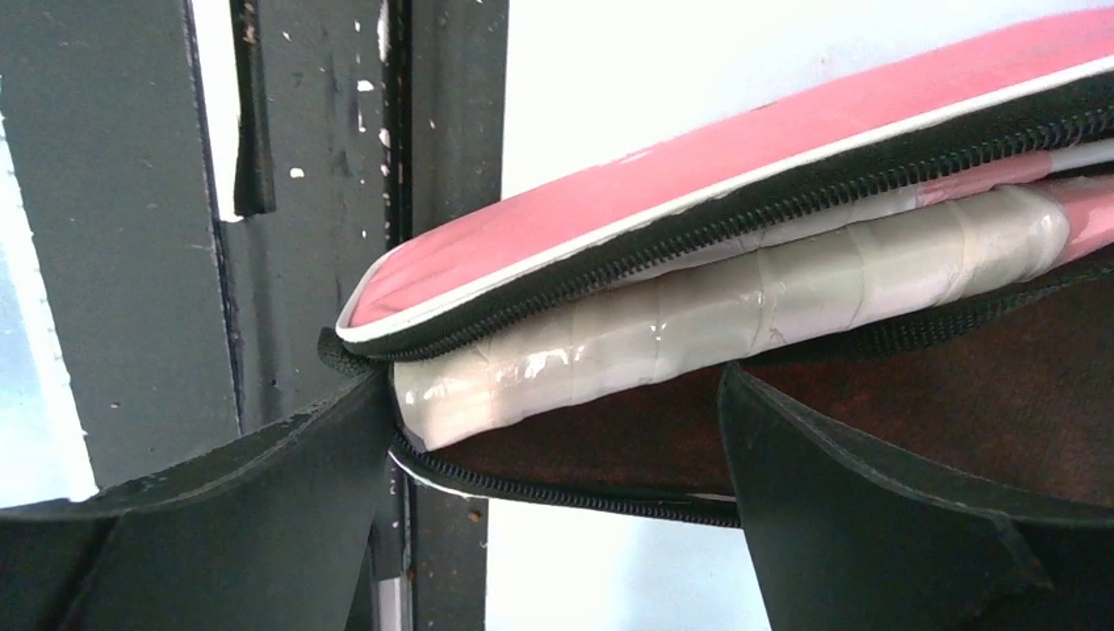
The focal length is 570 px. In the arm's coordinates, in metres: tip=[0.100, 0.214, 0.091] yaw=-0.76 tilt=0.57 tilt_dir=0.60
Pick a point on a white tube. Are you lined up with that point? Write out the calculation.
White tube: pixel (802, 289)
Where the gripper would land: (555, 380)
Error right in the picture ≈ 0.052 m
Error up in the picture ≈ 0.029 m
Picture right, in the arm's axes = (cos(yaw), sin(yaw)) = (cos(-0.76), sin(-0.76)) = (0.725, -0.689)
Picture up, in the arm's axes = (-sin(yaw), cos(yaw)) = (0.689, 0.725)
Move = error right · picture right + error up · picture up = 0.052 · (0.725, -0.689) + 0.029 · (0.689, 0.725) = (0.058, -0.015) m
Goal = tip + move = (0.100, 0.214) + (0.058, -0.015) = (0.158, 0.199) m
Distance to move = √(0.058² + (-0.015)²) = 0.060 m
Lined up (within 0.02 m)? 0.060 ≥ 0.02, so no
